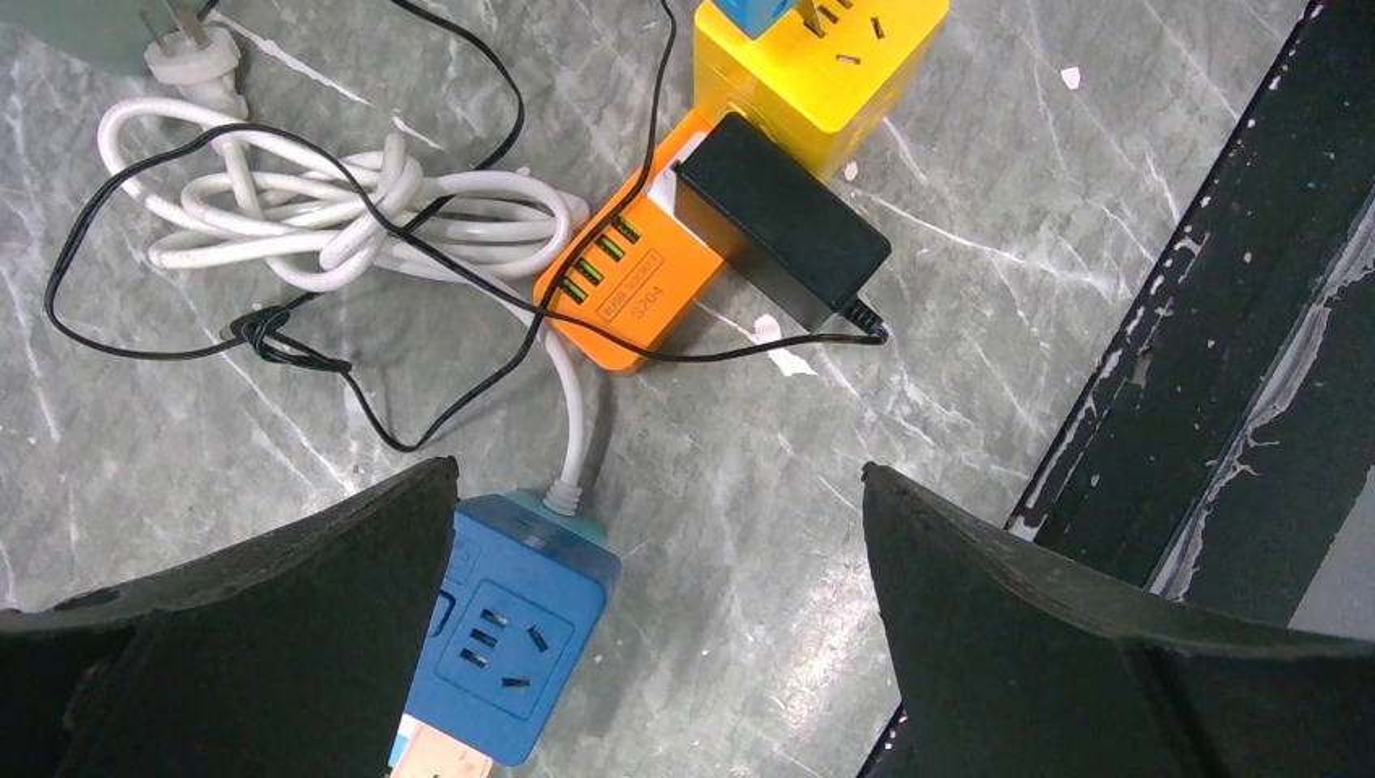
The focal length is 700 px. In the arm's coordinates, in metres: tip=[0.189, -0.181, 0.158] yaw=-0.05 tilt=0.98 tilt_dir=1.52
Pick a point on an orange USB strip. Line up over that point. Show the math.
Orange USB strip: at (646, 266)
Spot straight below the gripper: (672, 468)
Gap right in the image ≈ -0.011 m
Gap up in the image ≈ 0.078 m
Image right, in the arm's axes = (cos(yaw), sin(yaw)) = (cos(-0.05), sin(-0.05)) = (0.999, -0.050)
Image up, in the arm's axes = (-sin(yaw), cos(yaw)) = (0.050, 0.999)
Move = gap right × image right + gap up × image up = -0.011 × (0.999, -0.050) + 0.078 × (0.050, 0.999) = (-0.007, 0.078) m
New position = tip + move = (0.189, -0.181) + (-0.007, 0.078) = (0.182, -0.103) m
Length of the move = √((-0.007)² + 0.078²) = 0.078 m
Lined up before the move (within 0.02 m)? 0.078 ≥ 0.02, so no
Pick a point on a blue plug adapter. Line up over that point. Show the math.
Blue plug adapter: at (532, 574)
Spot straight below the gripper: (672, 468)
Gap right in the image ≈ -0.040 m
Gap up in the image ≈ -0.030 m
Image right, in the arm's axes = (cos(yaw), sin(yaw)) = (cos(-0.05), sin(-0.05)) = (0.999, -0.050)
Image up, in the arm's axes = (-sin(yaw), cos(yaw)) = (0.050, 0.999)
Move = gap right × image right + gap up × image up = -0.040 × (0.999, -0.050) + (-0.030) × (0.050, 0.999) = (-0.041, -0.028) m
New position = tip + move = (0.189, -0.181) + (-0.041, -0.028) = (0.148, -0.209) m
Length of the move = √((-0.041)² + (-0.028)²) = 0.050 m
Lined up before the move (within 0.02 m)? 0.050 ≥ 0.02, so no
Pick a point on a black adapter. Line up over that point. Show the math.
Black adapter: at (756, 206)
Spot straight below the gripper: (672, 468)
Gap right in the image ≈ 0.028 m
Gap up in the image ≈ 0.085 m
Image right, in the arm's axes = (cos(yaw), sin(yaw)) = (cos(-0.05), sin(-0.05)) = (0.999, -0.050)
Image up, in the arm's axes = (-sin(yaw), cos(yaw)) = (0.050, 0.999)
Move = gap right × image right + gap up × image up = 0.028 × (0.999, -0.050) + 0.085 × (0.050, 0.999) = (0.032, 0.084) m
New position = tip + move = (0.189, -0.181) + (0.032, 0.084) = (0.221, -0.097) m
Length of the move = √(0.032² + 0.084²) = 0.090 m
Lined up before the move (within 0.02 m)? 0.090 ≥ 0.02, so no
